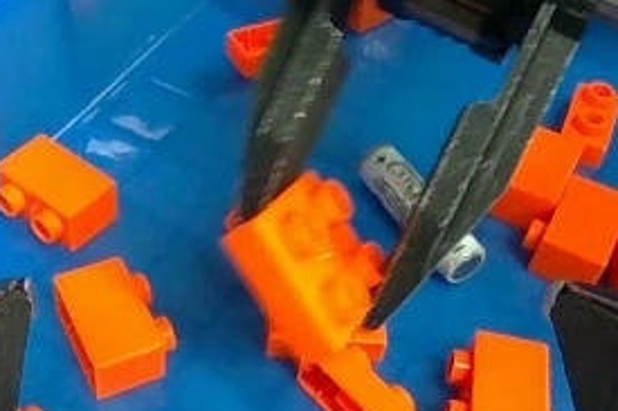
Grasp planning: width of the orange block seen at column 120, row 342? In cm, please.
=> 2.1
